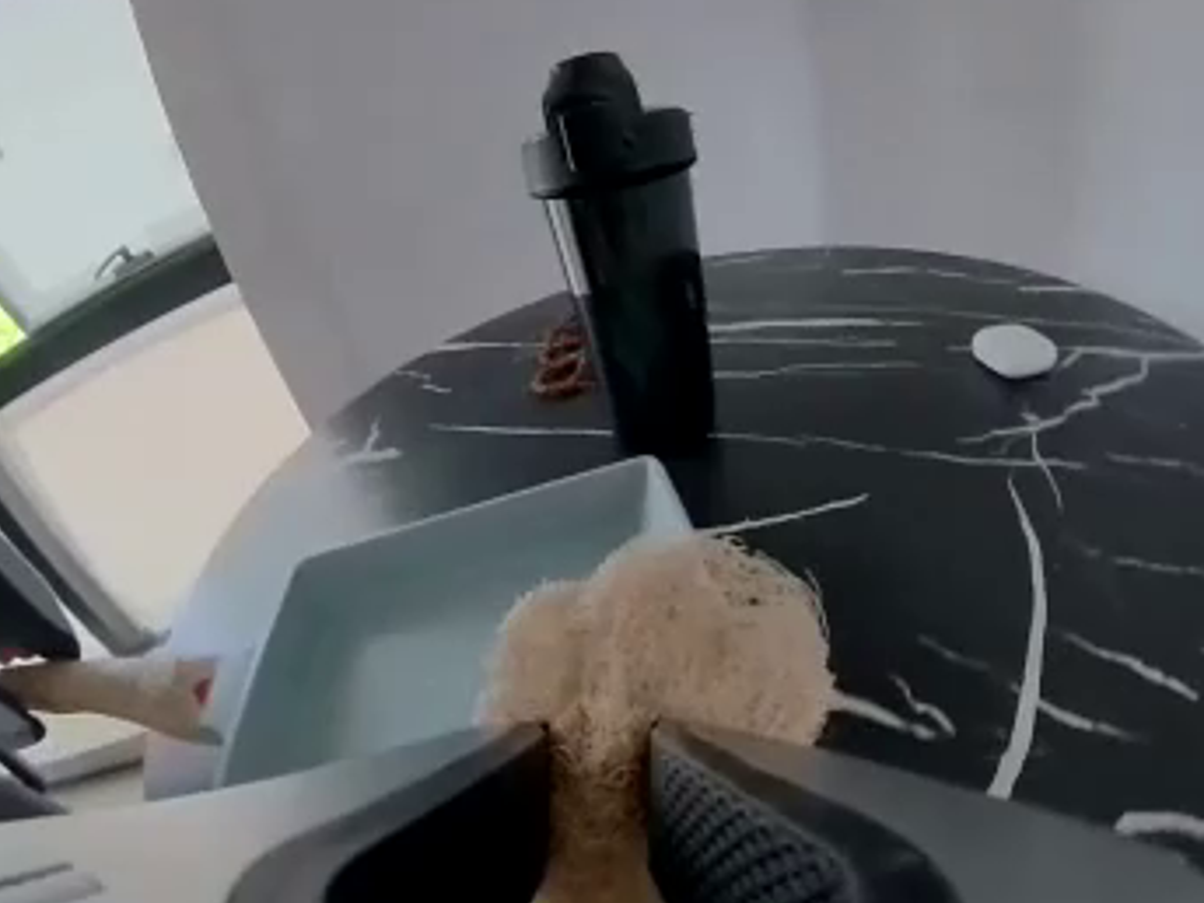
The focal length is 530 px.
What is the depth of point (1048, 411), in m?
0.269
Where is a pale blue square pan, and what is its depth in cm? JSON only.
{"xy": [386, 624], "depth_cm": 25.4}
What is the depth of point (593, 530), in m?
0.271
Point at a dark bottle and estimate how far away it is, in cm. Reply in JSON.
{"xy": [610, 166], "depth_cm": 21.6}
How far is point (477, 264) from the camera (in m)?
0.809
